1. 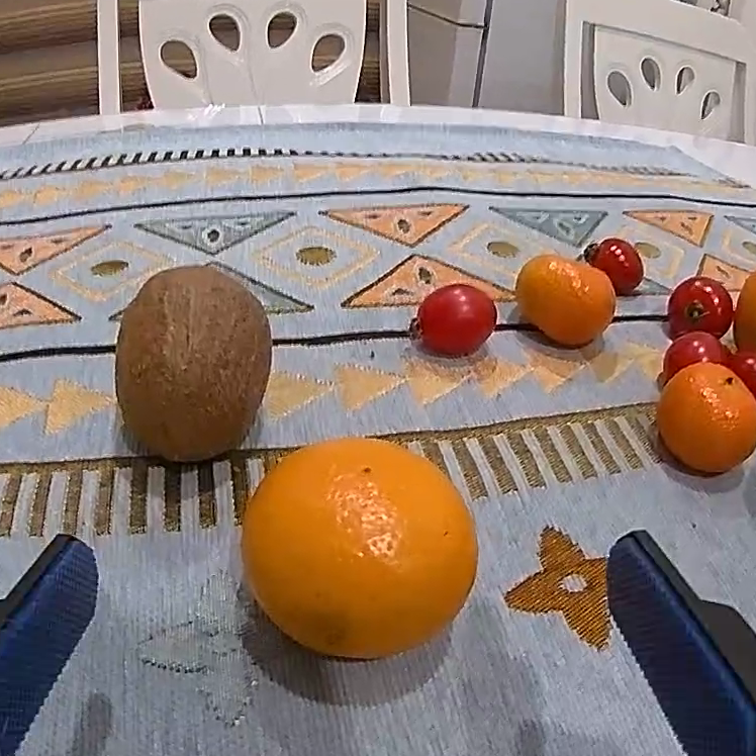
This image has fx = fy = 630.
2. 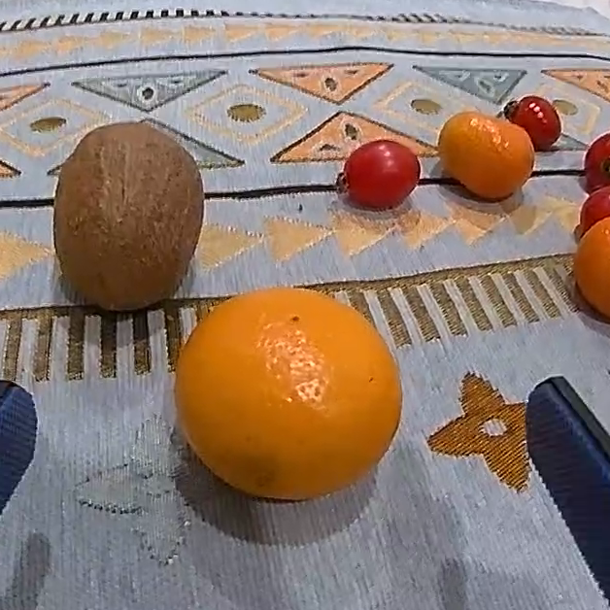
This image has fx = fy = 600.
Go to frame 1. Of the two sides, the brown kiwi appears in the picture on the left.
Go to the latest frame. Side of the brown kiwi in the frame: left.
